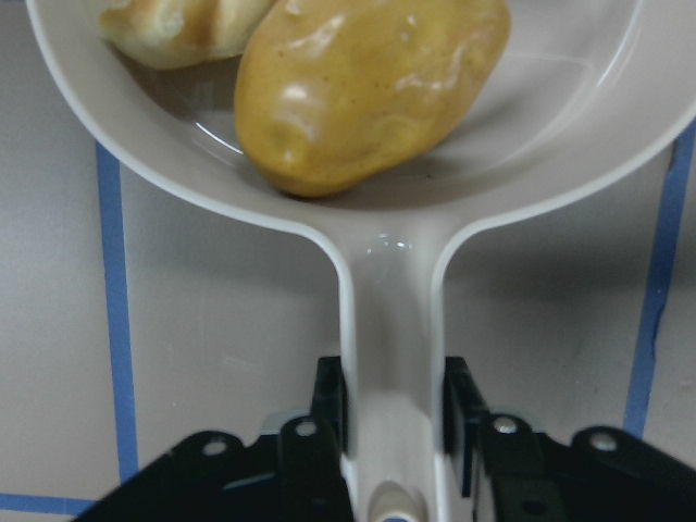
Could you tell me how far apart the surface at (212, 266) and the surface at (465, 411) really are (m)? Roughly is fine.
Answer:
approx. 0.14 meters
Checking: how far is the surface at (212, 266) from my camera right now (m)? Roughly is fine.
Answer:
approx. 0.23 meters
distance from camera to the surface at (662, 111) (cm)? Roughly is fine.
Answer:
approx. 16 centimeters
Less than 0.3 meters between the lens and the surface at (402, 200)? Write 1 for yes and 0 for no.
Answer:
1
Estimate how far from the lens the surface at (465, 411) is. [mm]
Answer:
approx. 120 millimeters
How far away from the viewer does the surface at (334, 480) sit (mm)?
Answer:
approx. 85 millimeters
